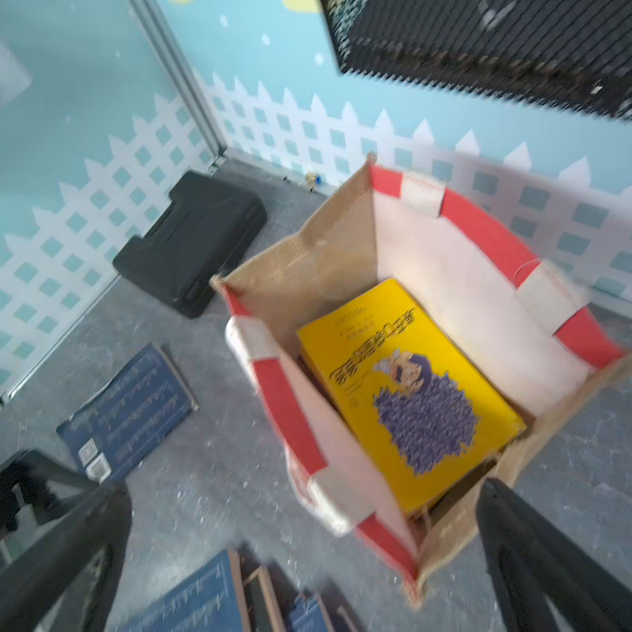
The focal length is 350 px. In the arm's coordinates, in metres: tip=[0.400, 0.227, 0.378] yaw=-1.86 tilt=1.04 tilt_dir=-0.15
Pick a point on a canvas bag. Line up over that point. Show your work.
Canvas bag: pixel (395, 227)
Where the gripper would land: (360, 528)
Error right in the picture ~ 0.050 m
Error up in the picture ~ 0.255 m
Picture right, in the arm's axes = (cos(yaw), sin(yaw)) = (cos(-1.86), sin(-1.86)) = (-0.285, -0.958)
Picture up, in the arm's axes = (-sin(yaw), cos(yaw)) = (0.958, -0.285)
Move = error right * picture right + error up * picture up = 0.050 * (-0.285, -0.958) + 0.255 * (0.958, -0.285) = (0.230, -0.121) m
Target = tip + move = (0.400, 0.227) + (0.230, -0.121) = (0.630, 0.106) m
Distance to move = sqrt(0.230**2 + (-0.121)**2) = 0.260 m
Lined up before the move (within 0.02 m)? 0.260 >= 0.02, so no
